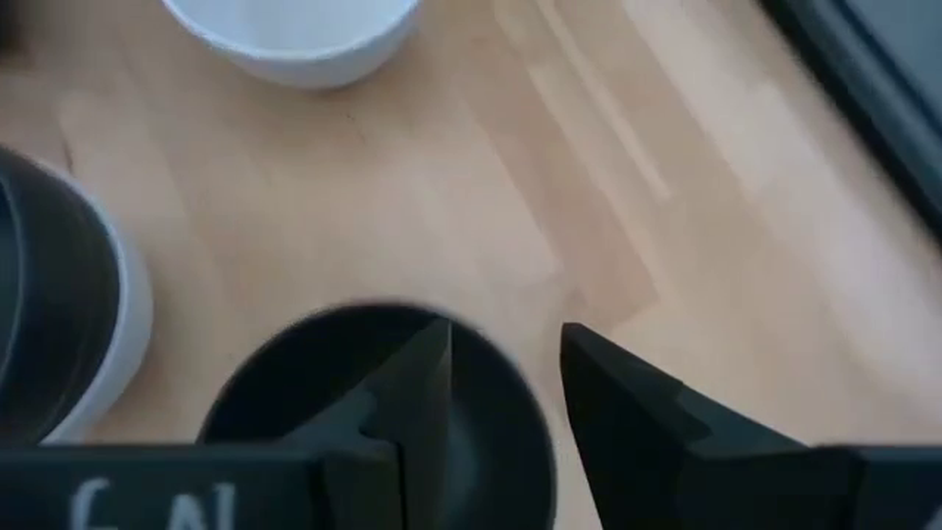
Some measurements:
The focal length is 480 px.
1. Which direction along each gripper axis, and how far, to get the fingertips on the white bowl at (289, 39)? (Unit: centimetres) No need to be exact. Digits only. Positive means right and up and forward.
[-13, 8, 25]
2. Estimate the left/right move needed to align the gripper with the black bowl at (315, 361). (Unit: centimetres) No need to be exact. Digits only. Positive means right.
-8
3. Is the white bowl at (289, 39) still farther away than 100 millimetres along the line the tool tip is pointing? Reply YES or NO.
YES.
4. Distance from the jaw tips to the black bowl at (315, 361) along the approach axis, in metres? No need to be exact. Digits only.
0.09
